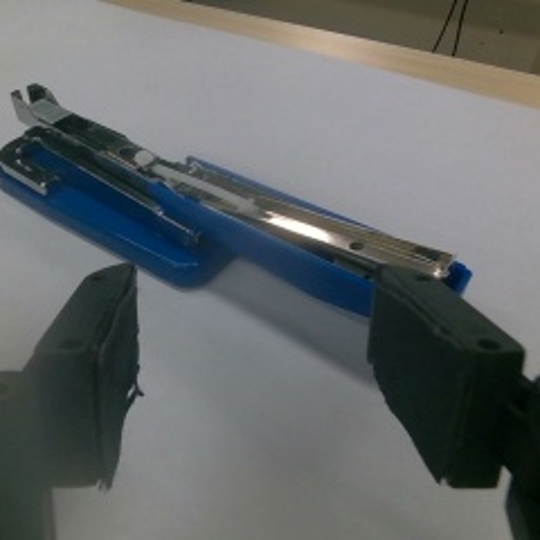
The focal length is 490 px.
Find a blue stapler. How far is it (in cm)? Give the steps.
Position in the image: (181, 217)
Edges: (200, 285), (243, 179)
Apparent size = √((243 − 200)² + (285 − 179)²) = 114 px
Physical size ≈ 4.3 cm
Depth = focal length × physical size ÷ apparent size = 490 × 4.3 ÷ 114 = 18.5 cm
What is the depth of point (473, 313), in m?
0.078
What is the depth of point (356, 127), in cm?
27.2
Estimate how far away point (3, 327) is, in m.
0.181
